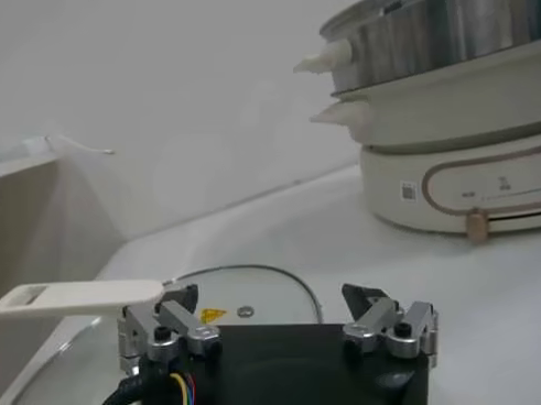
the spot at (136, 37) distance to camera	62cm
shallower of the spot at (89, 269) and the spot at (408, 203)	the spot at (408, 203)
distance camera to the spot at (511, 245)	32cm
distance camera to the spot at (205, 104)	66cm
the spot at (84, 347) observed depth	37cm
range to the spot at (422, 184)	34cm
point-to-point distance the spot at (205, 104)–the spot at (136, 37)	16cm
